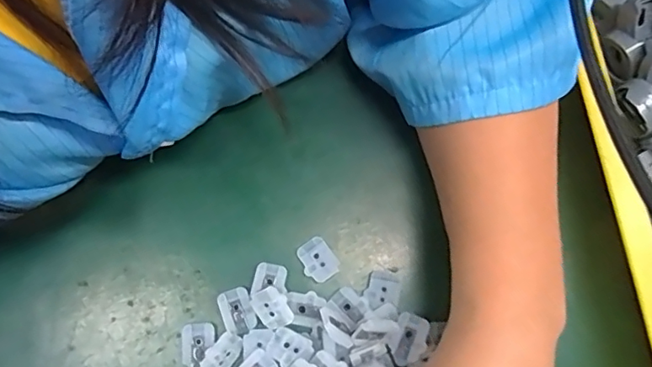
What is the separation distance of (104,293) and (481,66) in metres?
0.210

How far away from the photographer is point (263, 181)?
0.899ft

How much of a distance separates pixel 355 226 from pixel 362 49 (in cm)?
9.2

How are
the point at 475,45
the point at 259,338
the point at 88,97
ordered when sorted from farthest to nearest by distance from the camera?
the point at 259,338
the point at 475,45
the point at 88,97

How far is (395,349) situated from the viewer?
0.249 m

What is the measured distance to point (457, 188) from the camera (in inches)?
8.90

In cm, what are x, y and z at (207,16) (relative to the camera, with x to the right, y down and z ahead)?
(-4.6, -6.5, 20.0)

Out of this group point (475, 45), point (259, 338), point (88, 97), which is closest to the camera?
point (88, 97)

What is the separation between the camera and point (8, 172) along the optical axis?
0.205 m

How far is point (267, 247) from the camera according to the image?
268 mm

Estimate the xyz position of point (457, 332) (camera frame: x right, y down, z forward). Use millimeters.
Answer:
(52, 60, 204)

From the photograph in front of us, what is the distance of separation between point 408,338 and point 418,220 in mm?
62

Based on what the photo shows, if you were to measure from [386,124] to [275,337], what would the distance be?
4.99 inches

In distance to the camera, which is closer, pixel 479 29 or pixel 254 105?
pixel 479 29

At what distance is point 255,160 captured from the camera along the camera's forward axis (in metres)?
0.275

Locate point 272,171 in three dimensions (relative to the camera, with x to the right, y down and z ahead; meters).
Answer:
(-0.029, -0.007, 0.274)

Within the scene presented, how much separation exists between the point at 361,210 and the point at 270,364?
89mm

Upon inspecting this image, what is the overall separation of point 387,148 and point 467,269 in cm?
9.0

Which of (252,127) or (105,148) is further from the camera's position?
(252,127)

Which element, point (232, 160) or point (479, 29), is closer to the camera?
point (479, 29)

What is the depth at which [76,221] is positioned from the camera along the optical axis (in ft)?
0.883

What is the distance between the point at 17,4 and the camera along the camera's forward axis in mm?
189

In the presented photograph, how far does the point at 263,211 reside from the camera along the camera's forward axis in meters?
0.272
